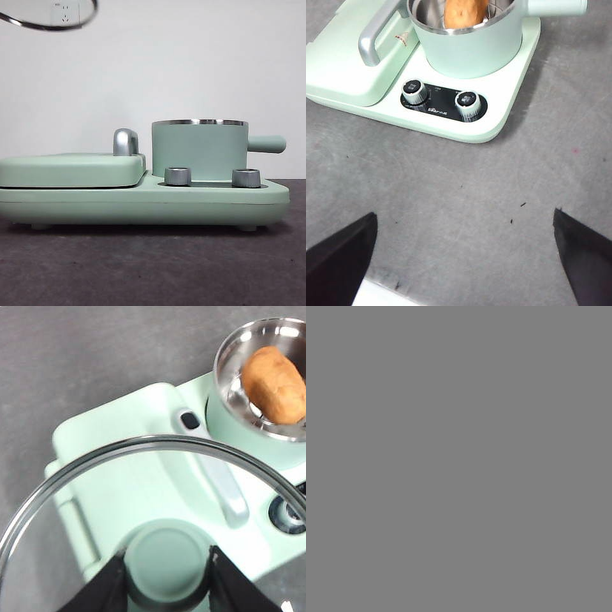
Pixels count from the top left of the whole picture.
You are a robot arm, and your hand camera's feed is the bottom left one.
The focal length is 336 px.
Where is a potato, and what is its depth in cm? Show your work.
Position in the image: (275, 383)
Endpoints: (248, 358), (303, 418)
Span in the image = √((303 − 248)² + (418 − 358)²) = 81 px
Actual span ≈ 9.0 cm
Distance = focal length × actual span / span in the image = 336 × 9.0 / 81 = 37.3 cm
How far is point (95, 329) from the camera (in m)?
0.56
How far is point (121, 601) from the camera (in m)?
0.11
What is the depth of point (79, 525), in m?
0.37
